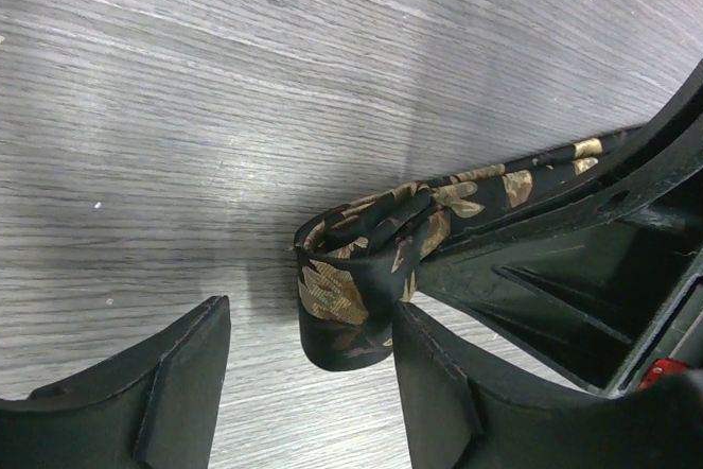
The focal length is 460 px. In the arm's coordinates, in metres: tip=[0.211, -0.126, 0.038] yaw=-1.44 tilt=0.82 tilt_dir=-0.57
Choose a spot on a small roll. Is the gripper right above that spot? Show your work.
Small roll: at (351, 280)
Spot straight below the gripper: (309, 306)
Error right in the image ≈ 0.009 m
Error up in the image ≈ 0.010 m
Image right, in the arm's axes = (cos(yaw), sin(yaw)) = (cos(-1.44), sin(-1.44)) = (0.130, -0.991)
Image up, in the arm's axes = (-sin(yaw), cos(yaw)) = (0.991, 0.130)
Move = error right × image right + error up × image up = 0.009 × (0.130, -0.991) + 0.010 × (0.991, 0.130) = (0.011, -0.008) m
Goal = tip + move = (0.211, -0.126) + (0.011, -0.008) = (0.222, -0.134) m
Length of the move = √(0.011² + (-0.008)²) = 0.014 m
Lined up (within 0.02 m)? 0.014 < 0.02, so yes
